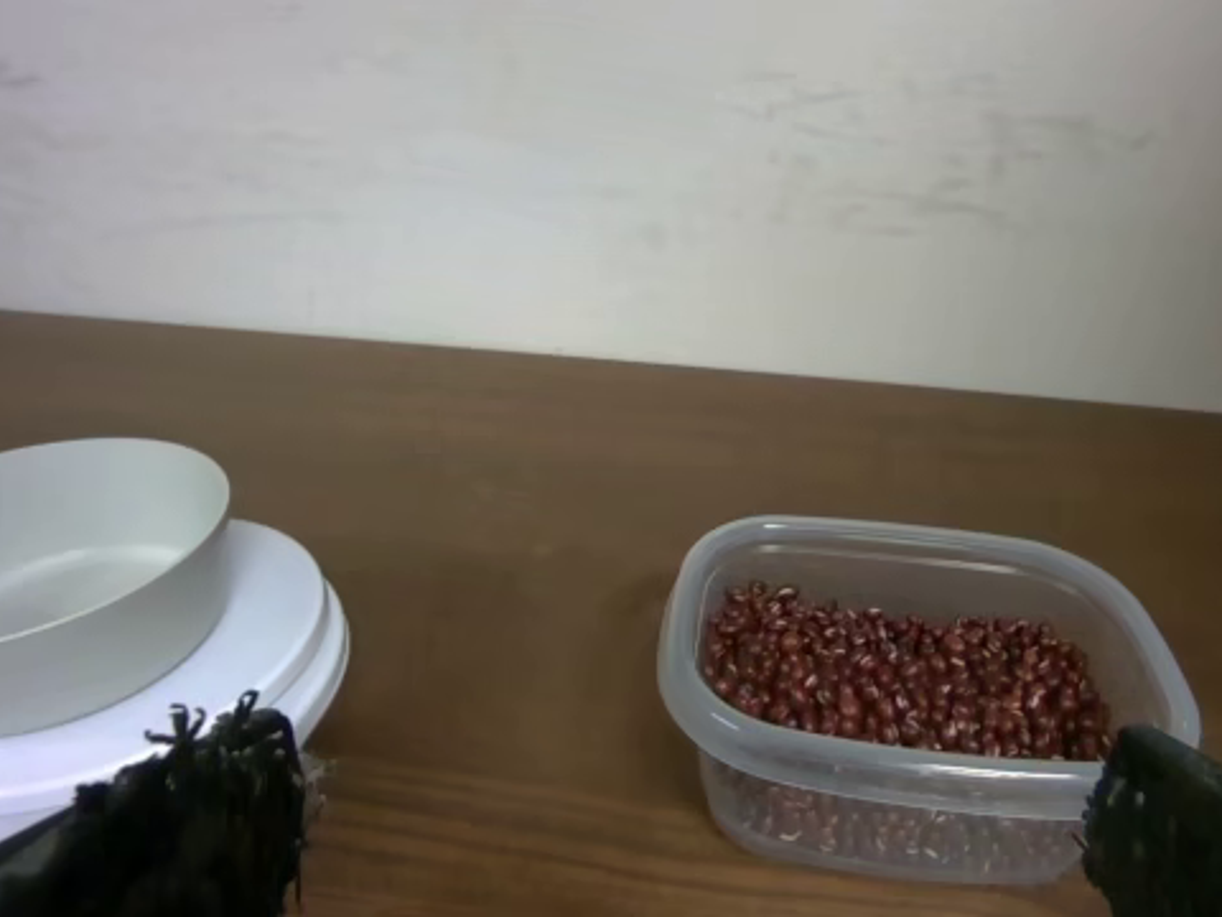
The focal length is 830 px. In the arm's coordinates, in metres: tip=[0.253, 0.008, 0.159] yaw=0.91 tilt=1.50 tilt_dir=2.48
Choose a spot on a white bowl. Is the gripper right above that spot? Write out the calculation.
White bowl: pixel (62, 576)
Going straight down, the gripper lands: below the image
Error right in the image ≈ -0.242 m
Error up in the image ≈ 0.182 m
Image right, in the arm's axes = (cos(yaw), sin(yaw)) = (cos(0.91), sin(0.91)) = (0.614, 0.790)
Image up, in the arm's axes = (-sin(yaw), cos(yaw)) = (-0.790, 0.614)
Move = error right · image right + error up · image up = -0.242 · (0.614, 0.790) + 0.182 · (-0.790, 0.614) = (-0.292, -0.079) m
New position = tip + move = (0.253, 0.008) + (-0.292, -0.079) = (-0.039, -0.071) m
Length of the move = √((-0.292)² + (-0.079)²) = 0.302 m
Lined up (within 0.02 m)? 0.302 ≥ 0.02, so no
